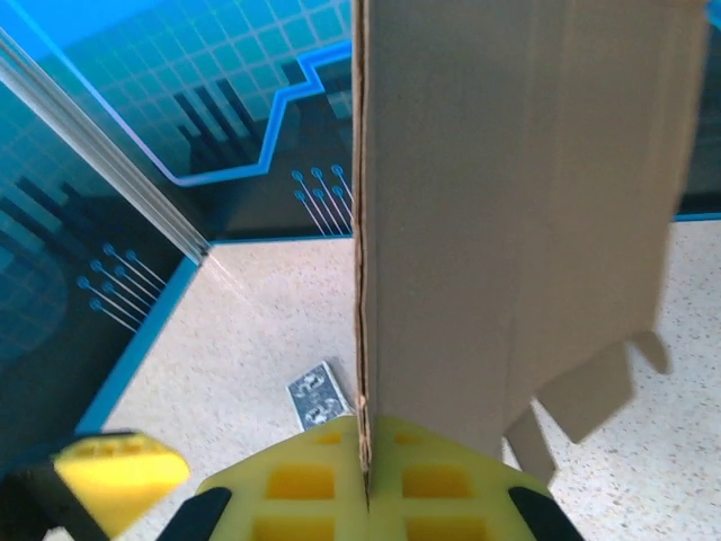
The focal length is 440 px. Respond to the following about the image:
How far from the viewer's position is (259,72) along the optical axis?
56.1 centimetres

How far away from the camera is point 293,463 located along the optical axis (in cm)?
7.1

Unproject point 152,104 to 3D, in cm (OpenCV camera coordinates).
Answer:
(-31.7, -25.8, 66.2)

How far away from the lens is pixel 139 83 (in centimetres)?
63.7

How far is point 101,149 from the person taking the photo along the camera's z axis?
2.480 feet

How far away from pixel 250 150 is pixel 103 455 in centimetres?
53.4

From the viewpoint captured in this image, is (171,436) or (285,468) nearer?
(285,468)

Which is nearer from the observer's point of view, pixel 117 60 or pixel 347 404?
pixel 347 404

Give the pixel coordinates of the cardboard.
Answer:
[506,203]

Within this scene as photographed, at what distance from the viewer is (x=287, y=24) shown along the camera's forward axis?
498 millimetres

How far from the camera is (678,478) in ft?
1.23

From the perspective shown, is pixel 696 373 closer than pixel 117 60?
Yes

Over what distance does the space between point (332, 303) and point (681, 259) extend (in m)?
0.44

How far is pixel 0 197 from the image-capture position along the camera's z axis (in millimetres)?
649

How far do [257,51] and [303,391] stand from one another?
431 millimetres

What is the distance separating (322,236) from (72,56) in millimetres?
456

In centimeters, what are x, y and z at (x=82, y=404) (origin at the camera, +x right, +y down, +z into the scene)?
(-47.7, 22.0, 74.6)

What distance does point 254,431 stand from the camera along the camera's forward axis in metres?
0.58
